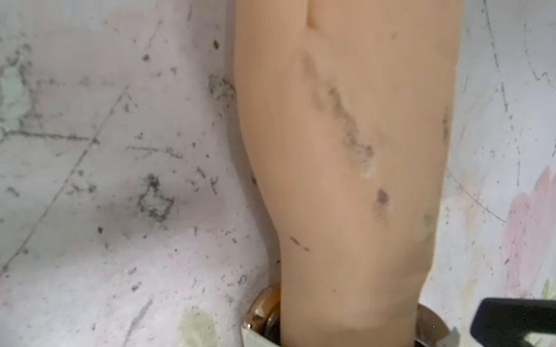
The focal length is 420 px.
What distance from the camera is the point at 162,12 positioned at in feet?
0.368

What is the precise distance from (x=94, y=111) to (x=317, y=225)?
0.065m

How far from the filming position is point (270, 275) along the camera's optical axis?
15.7cm

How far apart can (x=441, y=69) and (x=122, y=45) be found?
9.3cm

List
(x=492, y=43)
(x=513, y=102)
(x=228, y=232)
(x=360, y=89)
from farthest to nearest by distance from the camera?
(x=513, y=102), (x=492, y=43), (x=228, y=232), (x=360, y=89)

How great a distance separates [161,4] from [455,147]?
0.177 meters

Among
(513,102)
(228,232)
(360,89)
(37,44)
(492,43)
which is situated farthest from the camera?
(513,102)

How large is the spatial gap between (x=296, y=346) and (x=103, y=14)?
0.106 meters

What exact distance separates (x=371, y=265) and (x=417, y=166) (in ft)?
0.097

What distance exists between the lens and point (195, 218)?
129mm

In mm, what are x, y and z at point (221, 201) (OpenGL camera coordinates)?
(-19, -9, -135)

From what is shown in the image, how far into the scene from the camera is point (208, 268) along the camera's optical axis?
0.136m

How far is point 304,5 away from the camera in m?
0.107

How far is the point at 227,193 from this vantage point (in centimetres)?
13.6

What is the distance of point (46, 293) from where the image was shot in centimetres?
9.9

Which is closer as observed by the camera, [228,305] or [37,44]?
[37,44]

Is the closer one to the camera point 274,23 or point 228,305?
point 274,23

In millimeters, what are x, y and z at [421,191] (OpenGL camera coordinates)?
(41, -6, -130)

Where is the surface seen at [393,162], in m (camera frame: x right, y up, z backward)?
(0.030, 0.002, -0.121)

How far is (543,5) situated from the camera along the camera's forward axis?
278 mm

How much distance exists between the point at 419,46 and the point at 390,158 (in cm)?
3.3

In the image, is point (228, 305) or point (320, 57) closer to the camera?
point (320, 57)

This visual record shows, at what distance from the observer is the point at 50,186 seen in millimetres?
97
